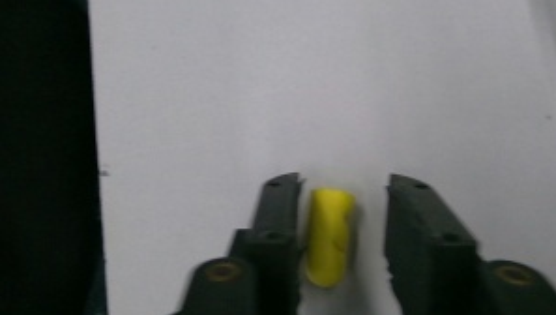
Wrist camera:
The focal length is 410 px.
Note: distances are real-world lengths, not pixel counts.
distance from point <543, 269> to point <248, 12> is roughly 0.11 m
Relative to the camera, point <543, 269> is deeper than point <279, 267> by 0.03 m.
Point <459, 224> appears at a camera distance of 0.07 m.
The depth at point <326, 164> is 0.12 m.
